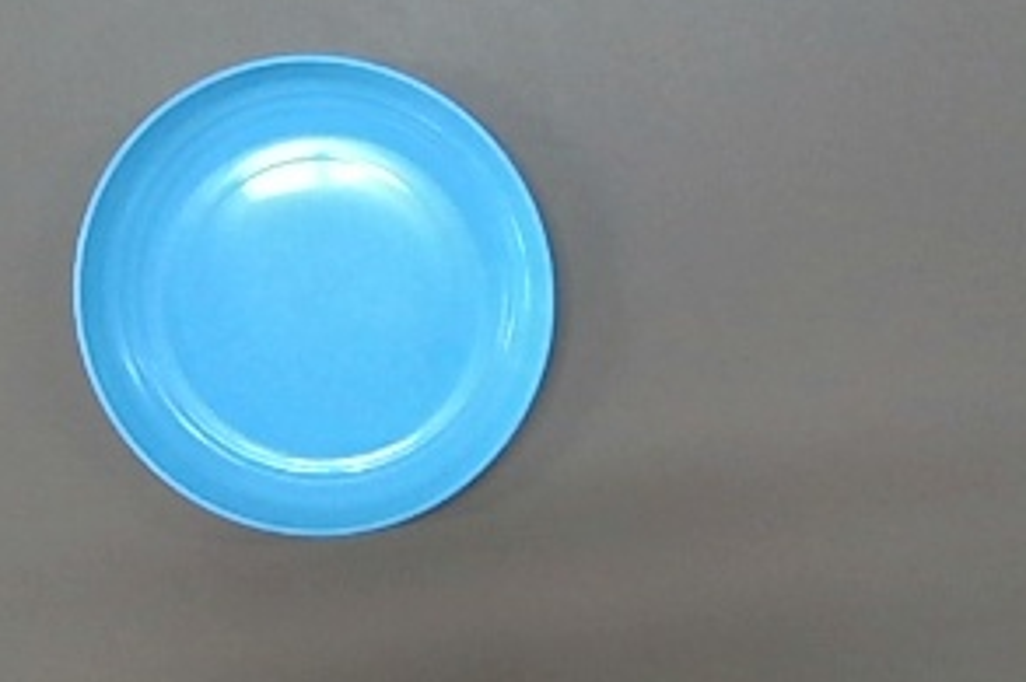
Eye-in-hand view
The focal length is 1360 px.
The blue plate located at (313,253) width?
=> I'd estimate 19.5 centimeters.
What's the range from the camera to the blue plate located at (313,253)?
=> It's 57.1 centimeters away.
